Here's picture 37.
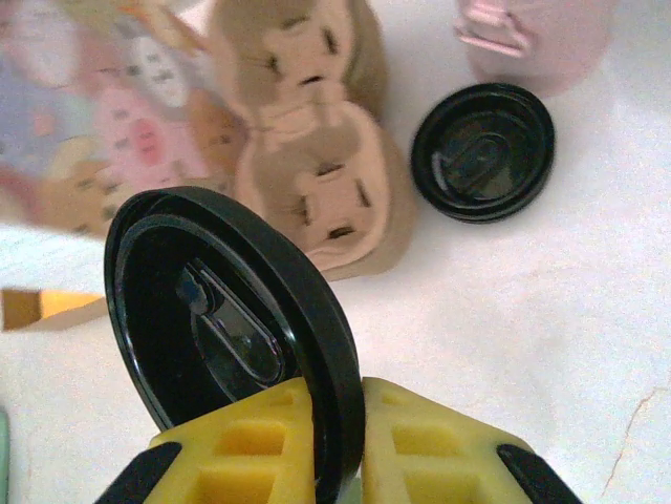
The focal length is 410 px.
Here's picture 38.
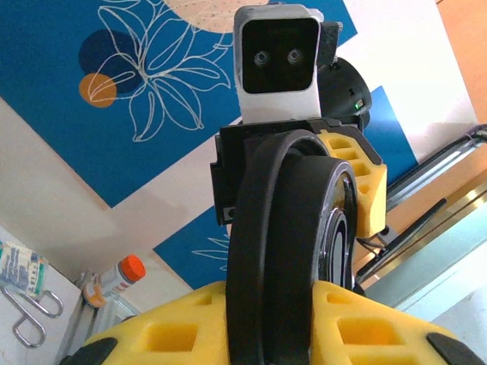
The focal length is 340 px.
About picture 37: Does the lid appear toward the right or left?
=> right
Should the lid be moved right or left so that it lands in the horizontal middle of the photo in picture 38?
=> right
